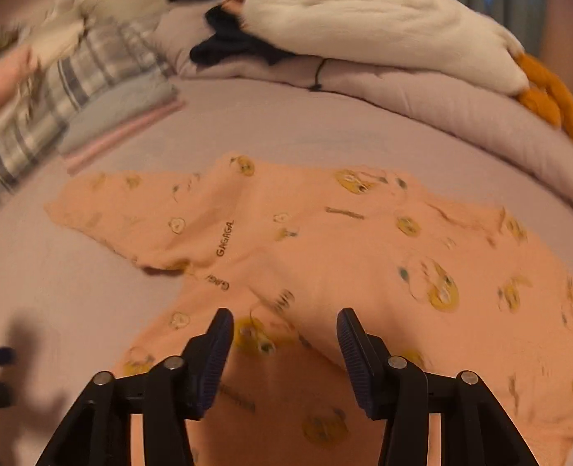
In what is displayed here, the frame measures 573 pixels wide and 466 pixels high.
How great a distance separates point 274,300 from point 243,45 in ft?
1.701

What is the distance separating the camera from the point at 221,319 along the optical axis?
0.337ft

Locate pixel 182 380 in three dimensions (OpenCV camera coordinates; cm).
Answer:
(-3.3, 4.6, 6.7)

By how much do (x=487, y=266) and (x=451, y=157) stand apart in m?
0.188

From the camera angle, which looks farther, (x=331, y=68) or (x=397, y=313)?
(x=331, y=68)

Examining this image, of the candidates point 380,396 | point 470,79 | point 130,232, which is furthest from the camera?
point 470,79

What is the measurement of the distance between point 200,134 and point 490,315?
44.6 centimetres

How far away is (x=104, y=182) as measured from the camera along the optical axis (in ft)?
1.077

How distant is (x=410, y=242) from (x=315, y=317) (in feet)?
0.373

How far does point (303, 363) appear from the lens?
0.156 metres

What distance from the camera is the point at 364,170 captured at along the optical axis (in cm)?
28.6

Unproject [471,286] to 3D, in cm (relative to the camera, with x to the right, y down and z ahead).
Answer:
(16.4, 4.4, 18.0)

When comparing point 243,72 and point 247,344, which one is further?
point 243,72

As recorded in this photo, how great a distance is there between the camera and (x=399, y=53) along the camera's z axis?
0.960ft

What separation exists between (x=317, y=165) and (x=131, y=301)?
249mm

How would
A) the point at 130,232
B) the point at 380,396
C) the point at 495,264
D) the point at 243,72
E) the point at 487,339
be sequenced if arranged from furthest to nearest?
the point at 243,72 → the point at 130,232 → the point at 495,264 → the point at 487,339 → the point at 380,396

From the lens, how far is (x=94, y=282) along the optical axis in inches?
8.36

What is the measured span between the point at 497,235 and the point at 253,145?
12.75 inches

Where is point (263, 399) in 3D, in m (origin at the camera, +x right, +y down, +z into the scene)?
(-0.015, 0.109, 0.142)

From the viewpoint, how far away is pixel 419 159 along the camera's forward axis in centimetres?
29.8

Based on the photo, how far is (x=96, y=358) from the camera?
161 millimetres

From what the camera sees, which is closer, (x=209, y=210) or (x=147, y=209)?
(x=209, y=210)

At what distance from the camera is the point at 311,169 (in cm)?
29.2
